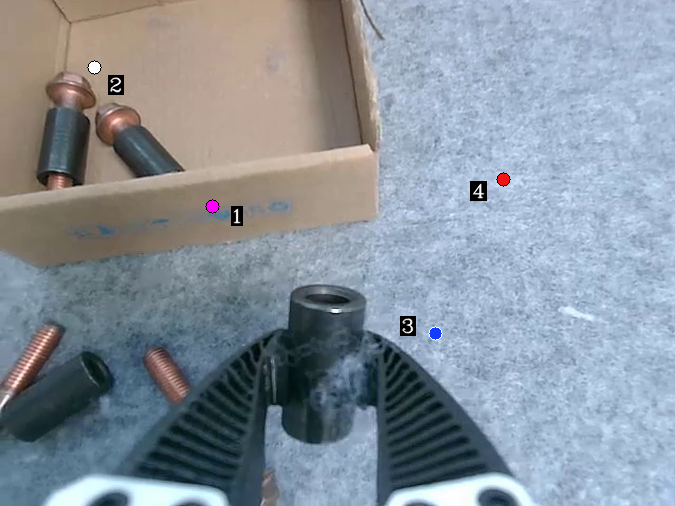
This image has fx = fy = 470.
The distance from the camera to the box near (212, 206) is 17.5 cm.
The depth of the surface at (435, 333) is 18.6 cm.
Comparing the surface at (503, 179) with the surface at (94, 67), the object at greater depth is the surface at (94, 67).
